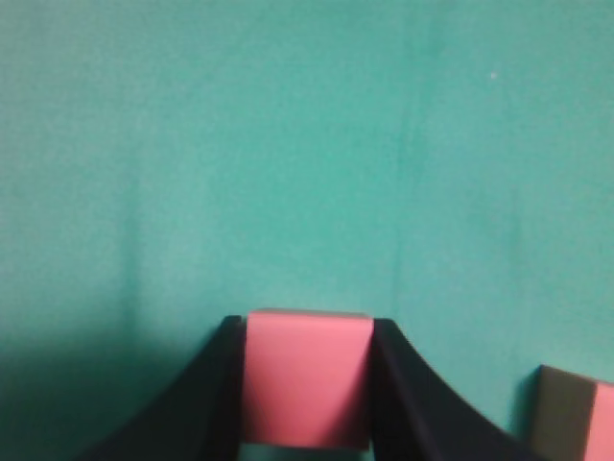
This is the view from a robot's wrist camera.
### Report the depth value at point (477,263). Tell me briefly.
The camera is separated from point (477,263) by 14.5 cm.

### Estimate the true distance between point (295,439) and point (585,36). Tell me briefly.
The vector from point (295,439) to point (585,36) has a length of 15.1 cm.

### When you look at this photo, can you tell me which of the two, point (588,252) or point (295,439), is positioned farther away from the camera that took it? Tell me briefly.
Checking point (588,252) against point (295,439), the farther from the camera turns out to be point (588,252).

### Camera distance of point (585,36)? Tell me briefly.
The depth of point (585,36) is 15.4 cm.

